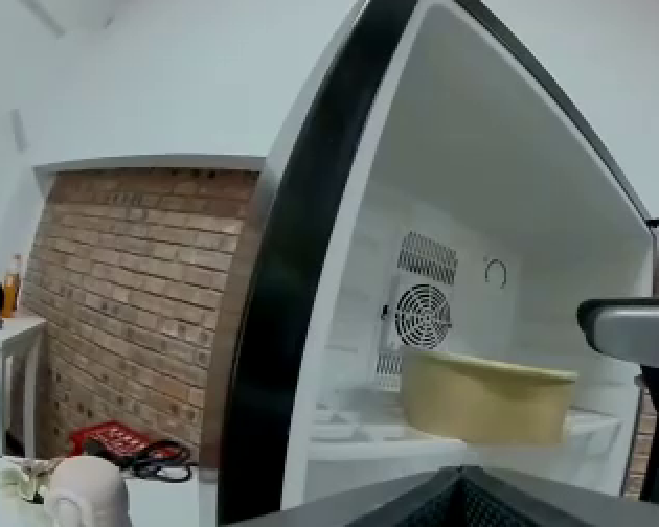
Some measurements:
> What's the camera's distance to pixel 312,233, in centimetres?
Its depth is about 11.0 centimetres.
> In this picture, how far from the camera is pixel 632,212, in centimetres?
Roughly 22.6 centimetres from the viewpoint.
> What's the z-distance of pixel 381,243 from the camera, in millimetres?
It's roughly 351 millimetres from the lens.
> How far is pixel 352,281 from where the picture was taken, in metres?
Pixel 352,281 sits about 0.336 metres away.
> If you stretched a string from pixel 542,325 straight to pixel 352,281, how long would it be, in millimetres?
roughly 278 millimetres
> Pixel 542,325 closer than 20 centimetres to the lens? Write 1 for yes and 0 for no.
0
